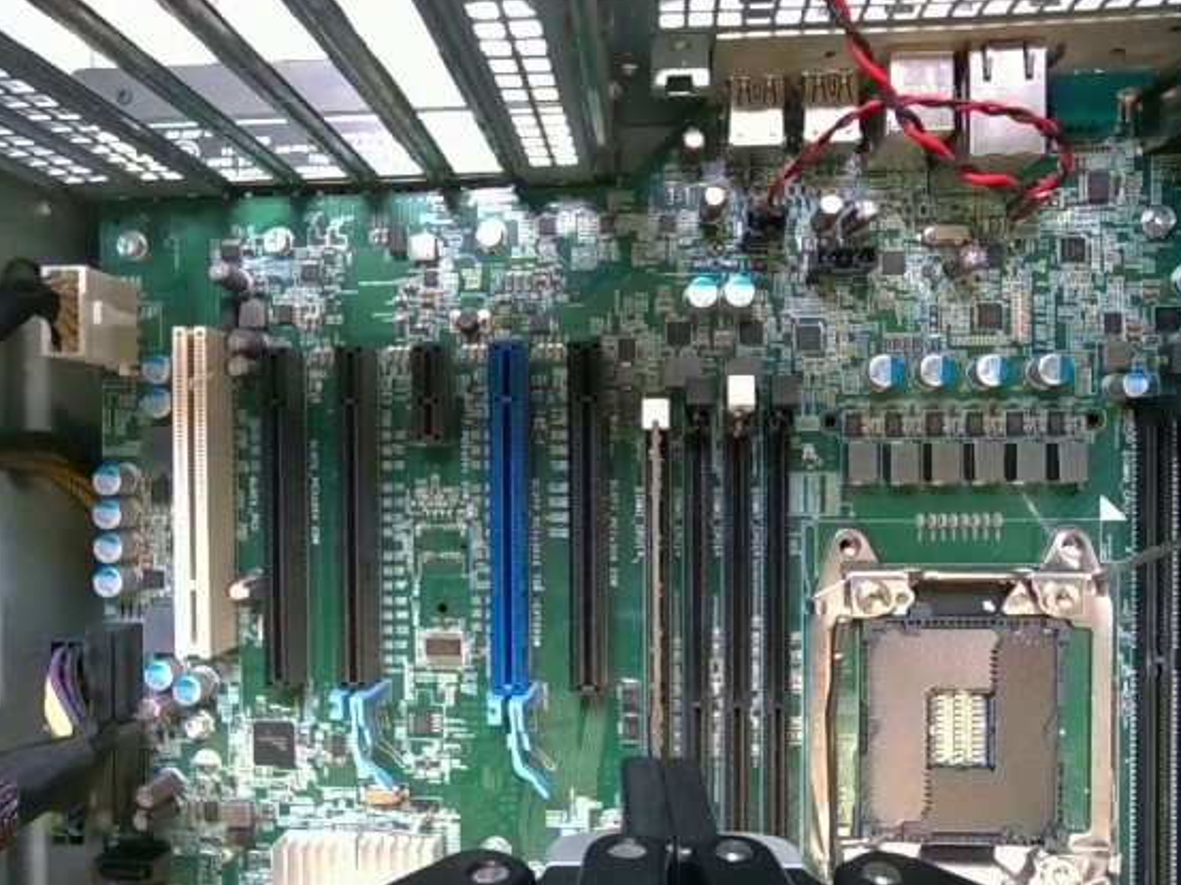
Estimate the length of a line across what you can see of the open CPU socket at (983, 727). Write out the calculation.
True size ≈ 7.8 cm
Endpoints: (811, 727), (1115, 727)
Size in pixels = 1115 - 811 = 304 px
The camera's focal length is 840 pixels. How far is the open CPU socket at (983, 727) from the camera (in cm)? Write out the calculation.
Distance from the camera = focal length × true size / size in pixels = 840 × 7.8 / 304 = 21.6 cm
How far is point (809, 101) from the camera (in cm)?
20.2
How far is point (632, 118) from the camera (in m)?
0.22
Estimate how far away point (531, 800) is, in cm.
22.4
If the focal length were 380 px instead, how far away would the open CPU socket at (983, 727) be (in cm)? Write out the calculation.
Distance from the camera = focal length × true size / size in pixels = 380 × 7.8 / 304 = 9.8 cm
